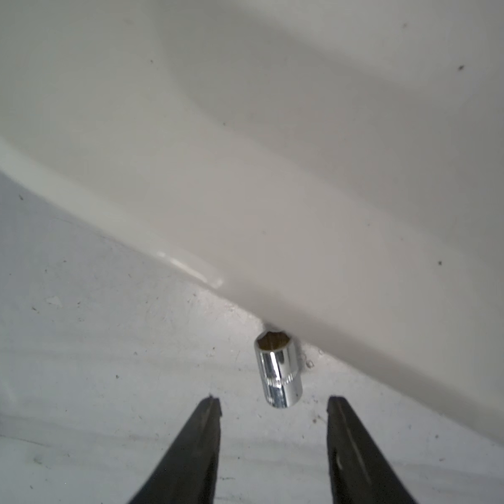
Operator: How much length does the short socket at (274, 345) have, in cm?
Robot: 3.6 centimetres
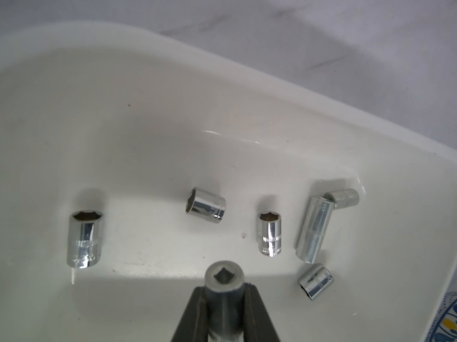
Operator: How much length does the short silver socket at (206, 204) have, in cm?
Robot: 2.4 centimetres
